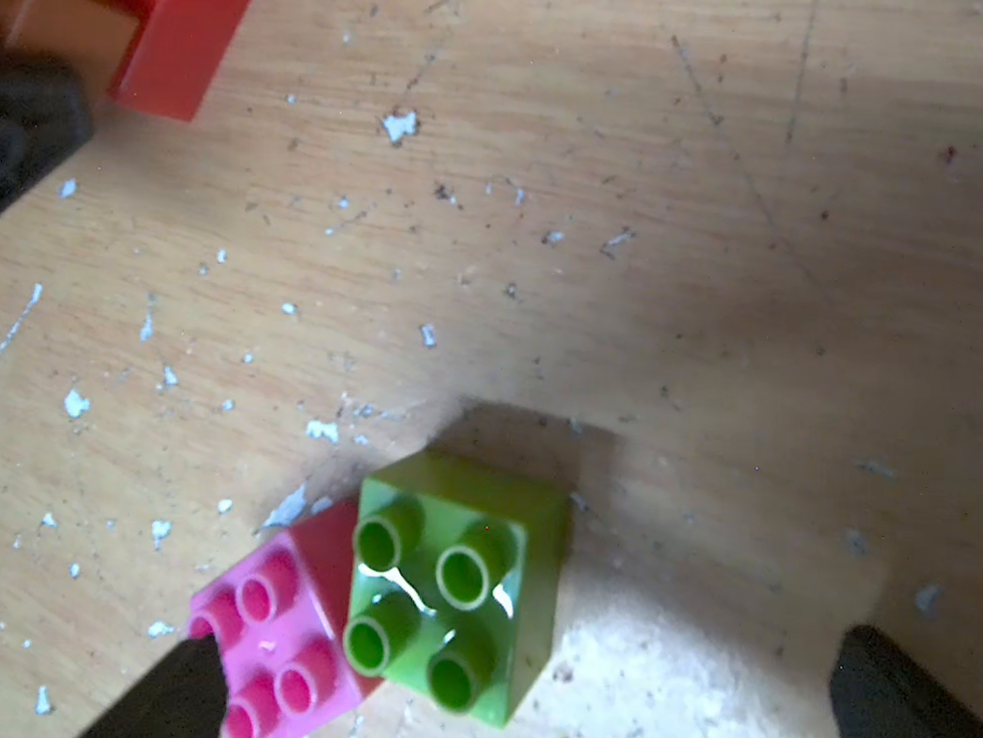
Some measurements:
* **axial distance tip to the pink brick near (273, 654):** 2 cm
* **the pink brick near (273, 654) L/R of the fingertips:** Left
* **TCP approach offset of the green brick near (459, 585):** 1 cm
